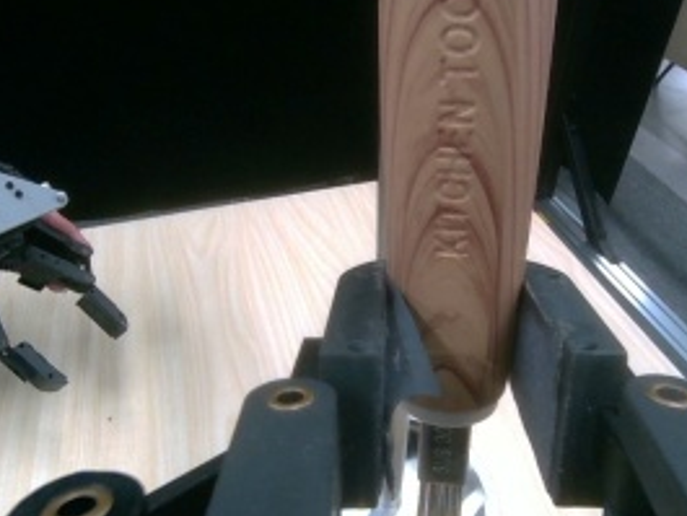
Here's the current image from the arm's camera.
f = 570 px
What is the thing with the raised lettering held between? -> The gripper's two dark jaws
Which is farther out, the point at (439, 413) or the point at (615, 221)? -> point at (615, 221)
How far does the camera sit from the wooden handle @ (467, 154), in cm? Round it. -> 8
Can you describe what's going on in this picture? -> A dark gripper is holding a wood-grain handle with raised lettering upright over a pale wood-look tabletop. Part of another robotic gripper reaches in from the left. The background is mostly black, with a metal rail and a grey floor visible on the right.
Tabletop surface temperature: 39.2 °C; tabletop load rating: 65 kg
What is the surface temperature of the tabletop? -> The tabletop's surface temperature is 39.2 °C.
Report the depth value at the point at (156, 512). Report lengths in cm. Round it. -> 6
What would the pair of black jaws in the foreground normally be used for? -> Gripping and holding objects
